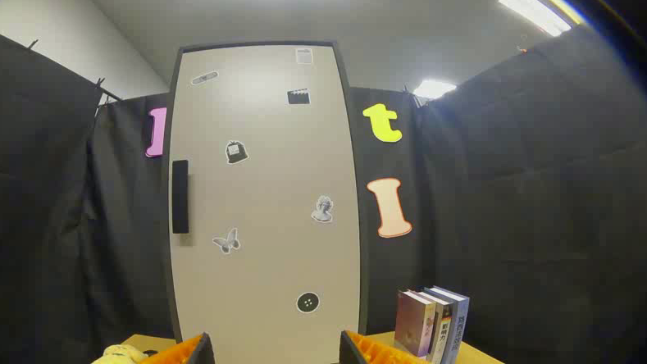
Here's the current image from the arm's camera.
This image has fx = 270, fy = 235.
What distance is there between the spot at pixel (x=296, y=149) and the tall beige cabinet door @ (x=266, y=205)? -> About 0.127 m
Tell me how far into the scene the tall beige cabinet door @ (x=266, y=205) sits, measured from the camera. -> About 0.444 m
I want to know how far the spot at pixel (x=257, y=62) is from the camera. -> About 0.515 m
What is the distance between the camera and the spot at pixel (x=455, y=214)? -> About 1.121 m
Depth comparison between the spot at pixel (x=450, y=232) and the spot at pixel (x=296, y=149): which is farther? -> The spot at pixel (x=450, y=232)
